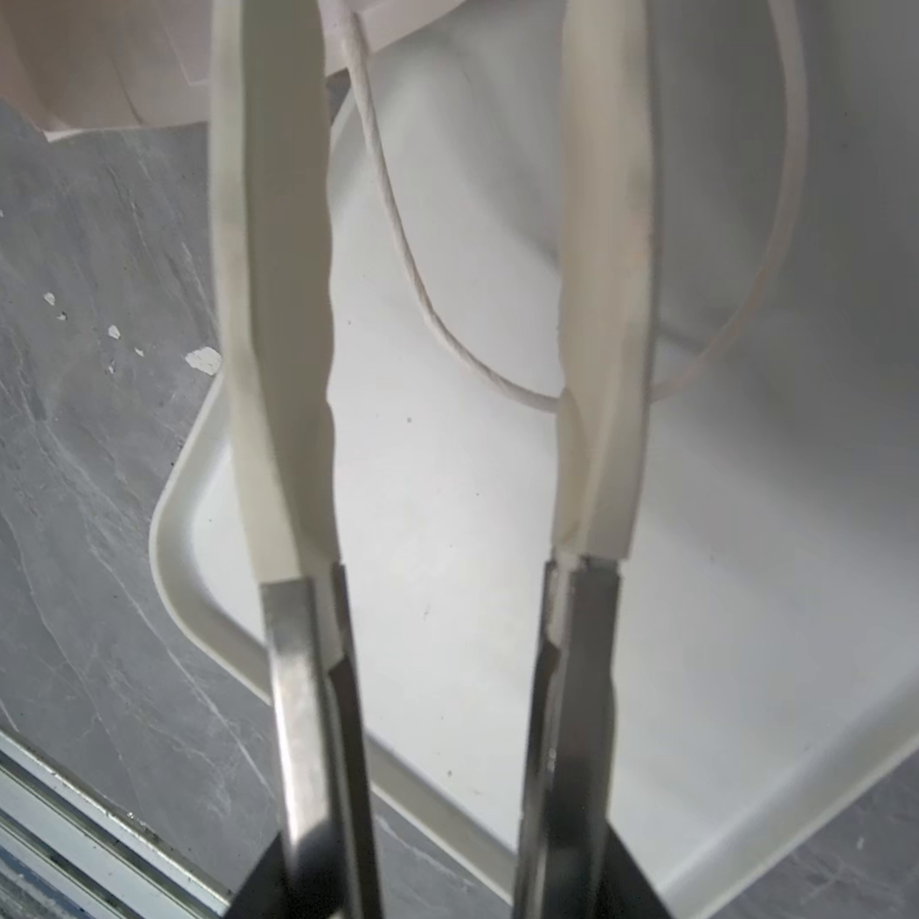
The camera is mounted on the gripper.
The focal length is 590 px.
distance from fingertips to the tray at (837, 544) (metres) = 0.135
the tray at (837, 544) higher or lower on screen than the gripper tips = higher
